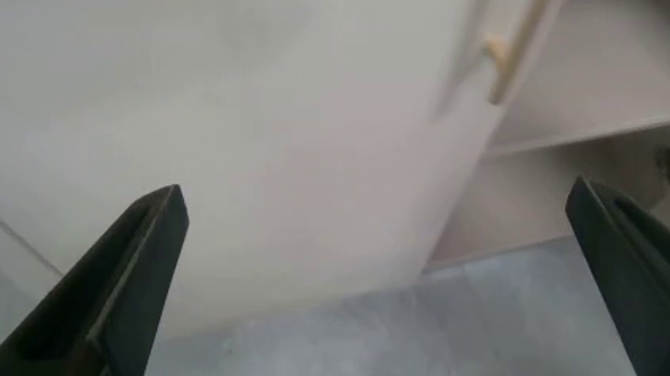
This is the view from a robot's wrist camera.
From the camera, how far is the spot at pixel x=80, y=370?
A) 73 mm
B) 136 mm
Answer: A
What is the distance between the camera and the spot at pixel x=207, y=354?
A) 757 mm
B) 260 mm
C) 444 mm
Answer: A
nearer the camera? the spot at pixel x=566, y=105 or the spot at pixel x=472, y=270
A) the spot at pixel x=472, y=270
B) the spot at pixel x=566, y=105
Answer: B
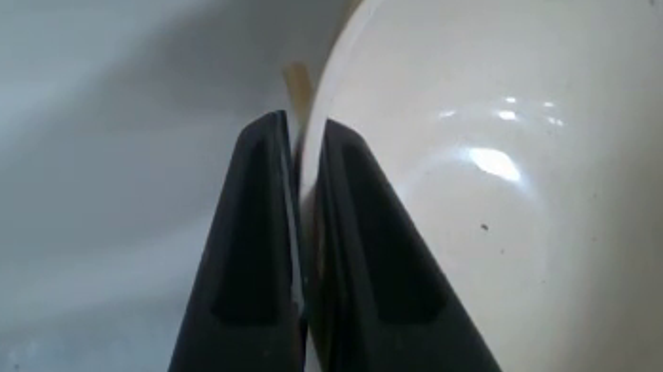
From the camera, how far is the spot at pixel x=587, y=40?
A) 86 mm
B) 334 mm
C) 657 mm
D) 170 mm
Answer: D
What is the distance between the camera and the spot at pixel x=21, y=353?
A) 1386 mm
B) 147 mm
C) 656 mm
D) 310 mm
Answer: C
nearer the camera? the spot at pixel x=113, y=19 or the spot at pixel x=422, y=31
A) the spot at pixel x=113, y=19
B) the spot at pixel x=422, y=31
Answer: B
